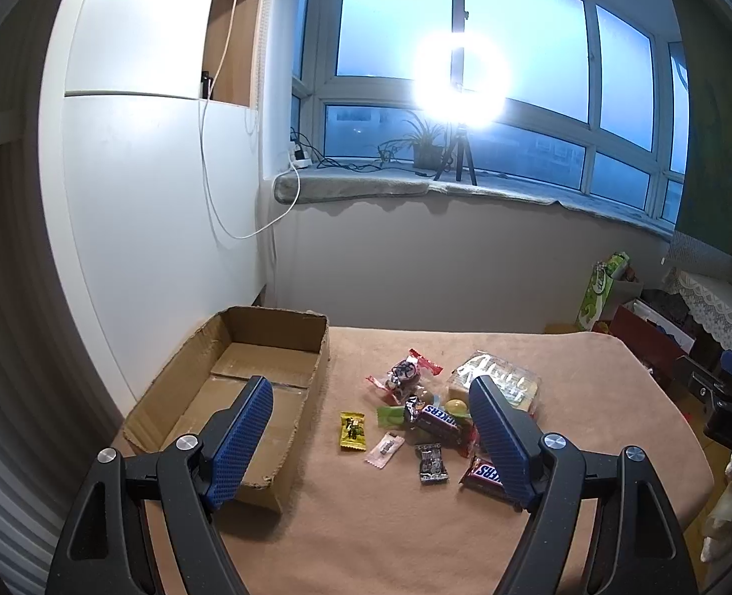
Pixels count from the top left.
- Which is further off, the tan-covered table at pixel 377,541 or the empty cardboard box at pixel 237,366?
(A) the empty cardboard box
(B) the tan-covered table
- A
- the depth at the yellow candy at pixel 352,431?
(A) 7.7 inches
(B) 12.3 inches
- B
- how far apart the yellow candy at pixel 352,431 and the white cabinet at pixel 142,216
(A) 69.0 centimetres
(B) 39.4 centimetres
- B
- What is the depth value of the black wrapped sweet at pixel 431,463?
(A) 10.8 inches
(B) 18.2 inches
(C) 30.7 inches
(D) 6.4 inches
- A
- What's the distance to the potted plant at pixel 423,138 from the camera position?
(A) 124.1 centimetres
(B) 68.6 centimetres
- A
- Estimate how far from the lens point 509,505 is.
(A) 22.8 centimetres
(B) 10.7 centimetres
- A
